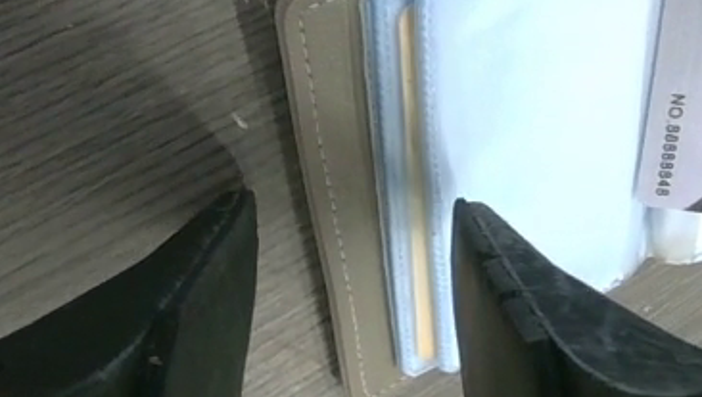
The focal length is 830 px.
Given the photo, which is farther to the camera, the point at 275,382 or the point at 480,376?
the point at 275,382

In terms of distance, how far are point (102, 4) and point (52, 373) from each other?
0.066m

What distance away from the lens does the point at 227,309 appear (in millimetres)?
115

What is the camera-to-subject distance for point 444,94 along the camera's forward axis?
0.468 ft

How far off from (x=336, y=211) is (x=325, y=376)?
0.171 ft

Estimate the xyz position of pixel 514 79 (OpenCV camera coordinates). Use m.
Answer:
(0.030, -0.022, 0.148)

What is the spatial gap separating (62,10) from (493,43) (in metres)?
0.070

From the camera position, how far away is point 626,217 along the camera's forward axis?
185 millimetres

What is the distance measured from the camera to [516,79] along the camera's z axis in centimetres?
14.8

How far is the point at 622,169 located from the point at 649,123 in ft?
0.037

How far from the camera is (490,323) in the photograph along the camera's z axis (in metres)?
0.098

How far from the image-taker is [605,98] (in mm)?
162

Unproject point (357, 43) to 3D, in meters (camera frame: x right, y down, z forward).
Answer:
(0.001, -0.025, 0.133)

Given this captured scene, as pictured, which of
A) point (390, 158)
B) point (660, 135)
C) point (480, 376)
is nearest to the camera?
point (480, 376)

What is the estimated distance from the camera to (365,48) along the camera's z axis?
134mm

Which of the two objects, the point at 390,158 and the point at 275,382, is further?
the point at 275,382

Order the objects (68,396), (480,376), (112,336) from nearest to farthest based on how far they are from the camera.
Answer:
(68,396) → (112,336) → (480,376)

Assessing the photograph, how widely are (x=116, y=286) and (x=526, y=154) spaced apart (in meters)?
0.088

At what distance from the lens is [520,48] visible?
0.473 feet

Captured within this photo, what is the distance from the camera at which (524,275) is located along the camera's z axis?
0.104 m

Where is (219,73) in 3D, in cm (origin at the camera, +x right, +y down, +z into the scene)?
(-2.2, -2.1, 13.6)

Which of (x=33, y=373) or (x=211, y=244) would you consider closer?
(x=33, y=373)

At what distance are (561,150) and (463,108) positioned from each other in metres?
0.029
